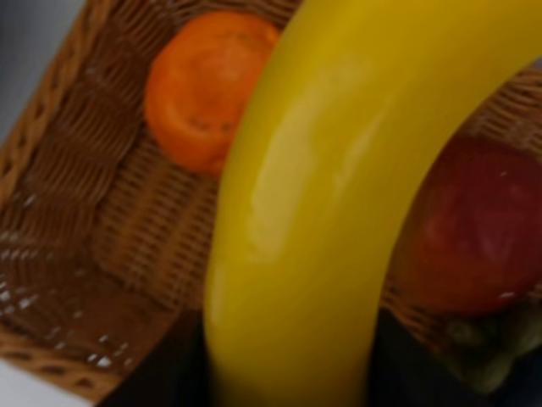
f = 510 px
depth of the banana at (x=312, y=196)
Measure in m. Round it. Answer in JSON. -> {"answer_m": 0.08}
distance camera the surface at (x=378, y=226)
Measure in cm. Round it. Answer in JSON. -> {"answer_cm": 9}
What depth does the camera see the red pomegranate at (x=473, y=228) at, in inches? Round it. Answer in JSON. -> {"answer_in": 9}
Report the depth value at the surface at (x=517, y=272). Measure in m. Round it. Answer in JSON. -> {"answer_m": 0.22}
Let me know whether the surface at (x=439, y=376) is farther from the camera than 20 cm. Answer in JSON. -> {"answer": false}
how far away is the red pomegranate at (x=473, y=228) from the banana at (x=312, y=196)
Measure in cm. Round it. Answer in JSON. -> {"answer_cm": 16}
